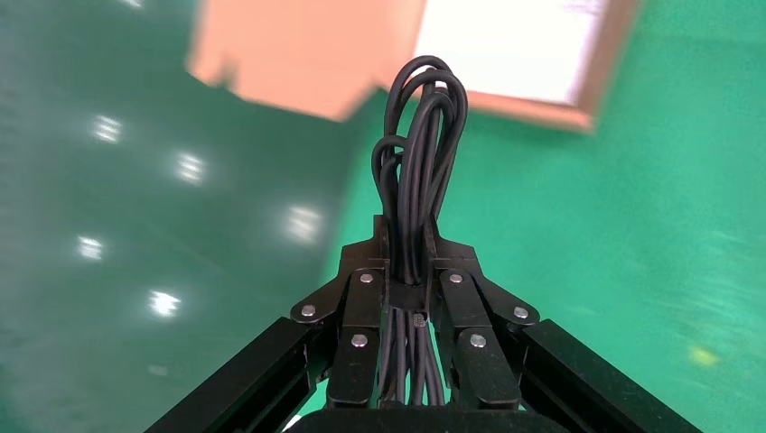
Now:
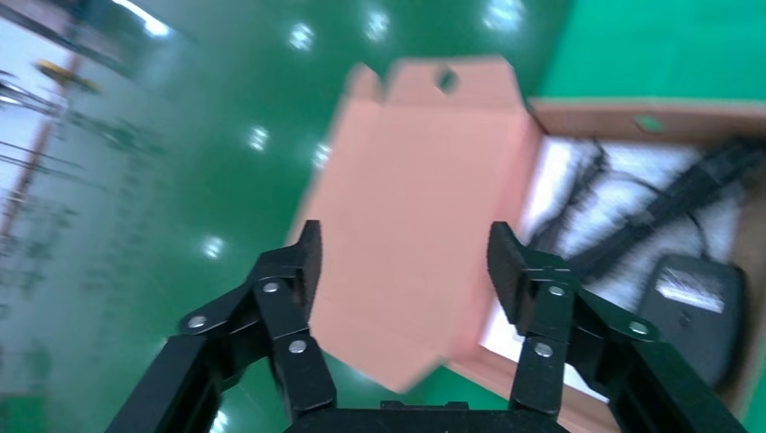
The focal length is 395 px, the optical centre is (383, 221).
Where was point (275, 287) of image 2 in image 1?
on the gripper
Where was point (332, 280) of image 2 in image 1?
[258, 28]
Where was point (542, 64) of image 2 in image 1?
out of view
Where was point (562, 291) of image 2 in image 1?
on the gripper
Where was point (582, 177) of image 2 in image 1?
out of view
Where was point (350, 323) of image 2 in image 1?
[284, 67]
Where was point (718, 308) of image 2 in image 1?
out of view
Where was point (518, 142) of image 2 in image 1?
out of view
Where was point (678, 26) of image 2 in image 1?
out of view
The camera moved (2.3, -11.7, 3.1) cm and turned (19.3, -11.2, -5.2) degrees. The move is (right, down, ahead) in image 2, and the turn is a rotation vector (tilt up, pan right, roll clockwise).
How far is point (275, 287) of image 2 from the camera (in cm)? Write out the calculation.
Match in image 1: it moves with the camera, so can't triangulate
Depth ≈ 11.5 cm
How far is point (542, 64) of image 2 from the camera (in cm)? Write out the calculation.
Match in image 1: out of view, so can't triangulate
Depth ≈ 37.7 cm
